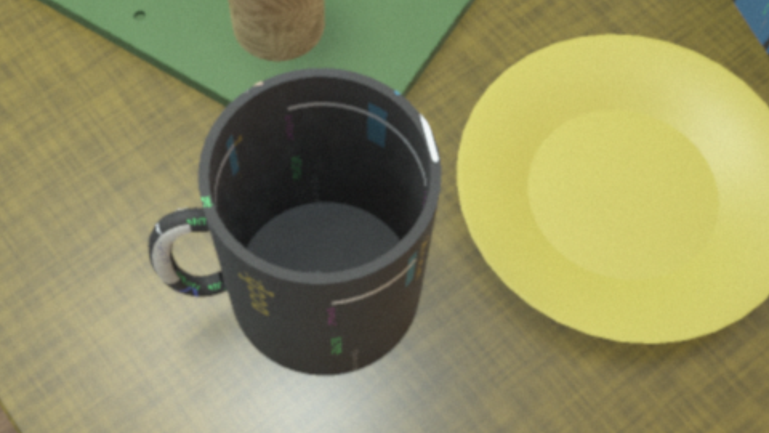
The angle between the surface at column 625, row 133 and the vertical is 90 degrees.
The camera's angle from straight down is 26 degrees.
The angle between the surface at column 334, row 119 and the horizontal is 90 degrees.
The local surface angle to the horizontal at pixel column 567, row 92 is 23 degrees.
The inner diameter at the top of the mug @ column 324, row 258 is 8.5 cm.
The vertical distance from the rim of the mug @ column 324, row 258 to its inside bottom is 11.1 cm.
